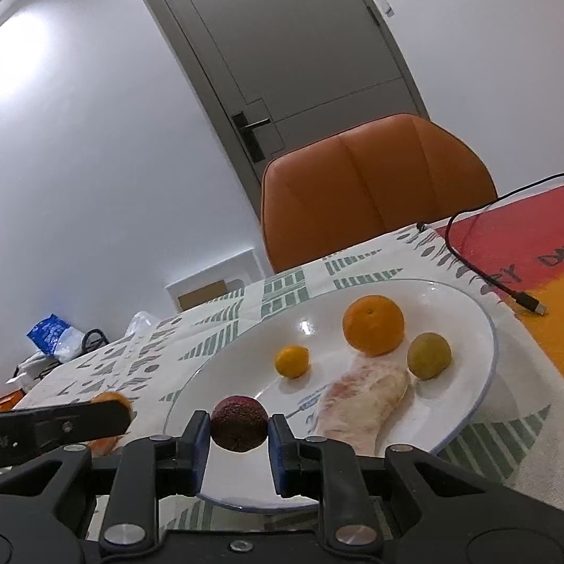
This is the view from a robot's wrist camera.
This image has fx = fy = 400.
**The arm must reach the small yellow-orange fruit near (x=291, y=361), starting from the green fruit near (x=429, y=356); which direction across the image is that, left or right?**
Left.

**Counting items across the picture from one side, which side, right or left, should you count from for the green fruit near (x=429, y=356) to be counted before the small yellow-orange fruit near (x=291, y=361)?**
Right.

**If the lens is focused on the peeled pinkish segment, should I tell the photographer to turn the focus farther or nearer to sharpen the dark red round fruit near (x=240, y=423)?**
Nearer.

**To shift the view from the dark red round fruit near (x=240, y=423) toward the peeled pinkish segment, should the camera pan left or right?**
Right.

